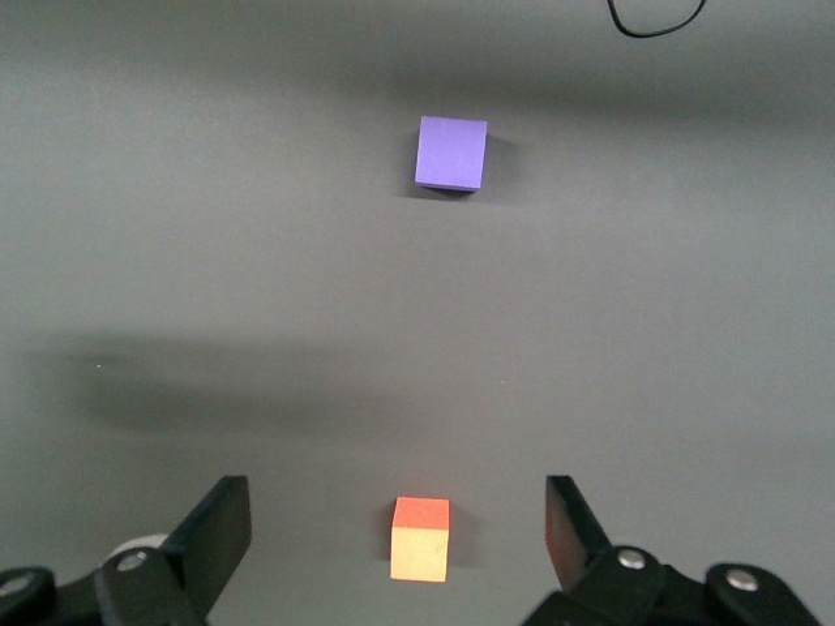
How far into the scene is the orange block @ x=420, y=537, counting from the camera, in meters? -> It's roughly 0.531 m from the lens.
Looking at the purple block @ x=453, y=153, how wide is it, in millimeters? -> Roughly 61 mm.
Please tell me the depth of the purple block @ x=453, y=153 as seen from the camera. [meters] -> It's roughly 0.463 m from the lens.
